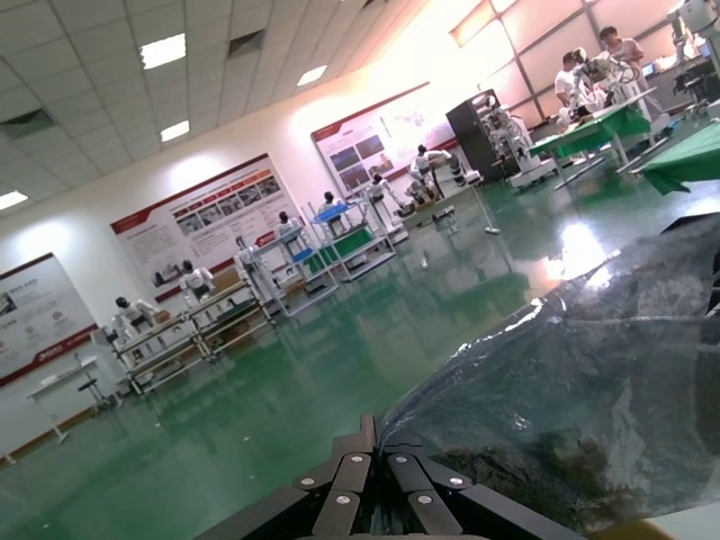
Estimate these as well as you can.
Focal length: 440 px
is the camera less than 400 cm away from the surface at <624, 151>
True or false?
False.
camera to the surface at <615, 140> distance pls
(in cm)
The camera is 492.5 cm from the surface at <615, 140>.
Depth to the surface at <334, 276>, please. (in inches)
Roughly 254.2 in.
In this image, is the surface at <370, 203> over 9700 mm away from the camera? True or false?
False.
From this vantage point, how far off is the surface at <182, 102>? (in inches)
Roughly 235.7 in.
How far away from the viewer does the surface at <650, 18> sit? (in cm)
563.3 cm.
